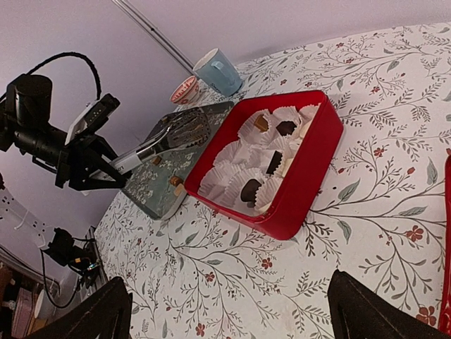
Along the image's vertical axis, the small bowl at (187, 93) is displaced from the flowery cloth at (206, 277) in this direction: up.
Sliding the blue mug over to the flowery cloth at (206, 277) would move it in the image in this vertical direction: down.
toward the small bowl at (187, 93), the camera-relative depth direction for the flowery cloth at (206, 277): farther
